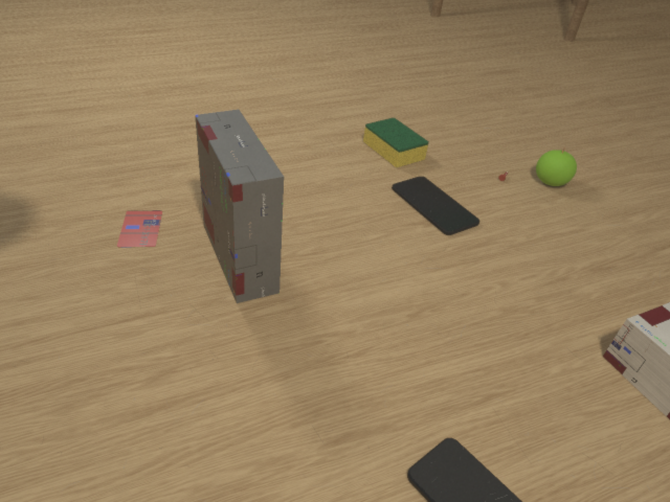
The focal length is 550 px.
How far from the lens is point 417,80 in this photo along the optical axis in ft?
4.220

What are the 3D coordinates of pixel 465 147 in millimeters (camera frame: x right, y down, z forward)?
(245, -195, 1056)

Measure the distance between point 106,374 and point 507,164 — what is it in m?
0.768

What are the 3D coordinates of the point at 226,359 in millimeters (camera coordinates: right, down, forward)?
(-125, 125, 625)

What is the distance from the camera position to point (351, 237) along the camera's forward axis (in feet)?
2.680

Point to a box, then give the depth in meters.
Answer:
(241, 203), 0.596 meters

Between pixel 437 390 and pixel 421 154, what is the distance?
49.7 centimetres

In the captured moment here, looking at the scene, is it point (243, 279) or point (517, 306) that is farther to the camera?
point (517, 306)

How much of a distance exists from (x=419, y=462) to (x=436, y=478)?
21mm

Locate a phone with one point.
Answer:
[436,205]

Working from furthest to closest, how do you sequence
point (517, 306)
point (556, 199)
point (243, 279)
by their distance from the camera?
1. point (556, 199)
2. point (517, 306)
3. point (243, 279)

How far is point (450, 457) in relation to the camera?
21.74 inches

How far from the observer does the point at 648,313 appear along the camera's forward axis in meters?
0.651

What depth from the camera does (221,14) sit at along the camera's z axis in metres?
1.541

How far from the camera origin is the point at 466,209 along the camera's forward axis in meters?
0.885

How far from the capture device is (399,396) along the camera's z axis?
61.0cm

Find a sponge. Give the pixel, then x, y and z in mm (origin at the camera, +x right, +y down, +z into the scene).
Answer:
[395, 141], at (105, -193, 975)

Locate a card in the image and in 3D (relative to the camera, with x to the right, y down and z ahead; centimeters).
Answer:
(140,228), at (-28.5, -3.3, 78.7)

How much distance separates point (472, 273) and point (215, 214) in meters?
0.364

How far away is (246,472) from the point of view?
0.525m
